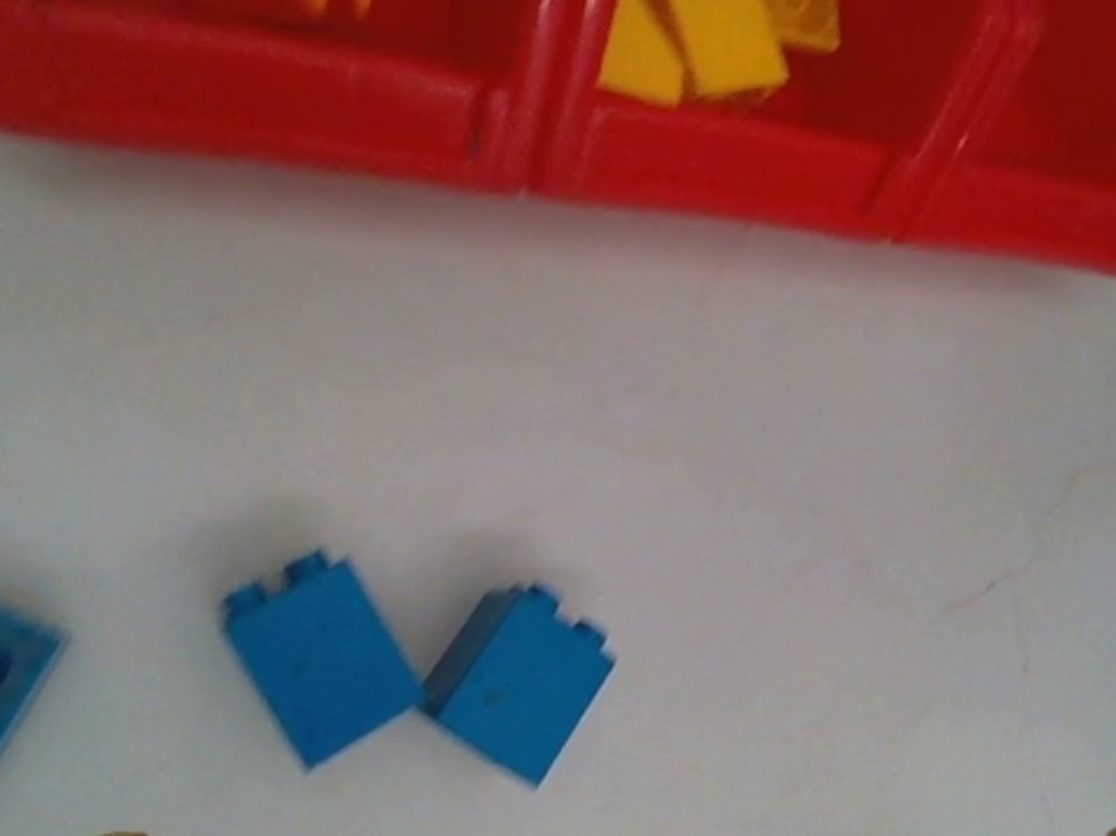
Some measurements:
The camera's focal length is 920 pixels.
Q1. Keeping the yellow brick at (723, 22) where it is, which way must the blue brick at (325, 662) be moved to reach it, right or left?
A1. Right.

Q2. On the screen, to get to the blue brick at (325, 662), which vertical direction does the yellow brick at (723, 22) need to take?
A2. Down.

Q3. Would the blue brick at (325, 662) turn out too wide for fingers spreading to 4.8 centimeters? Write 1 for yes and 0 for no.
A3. 0

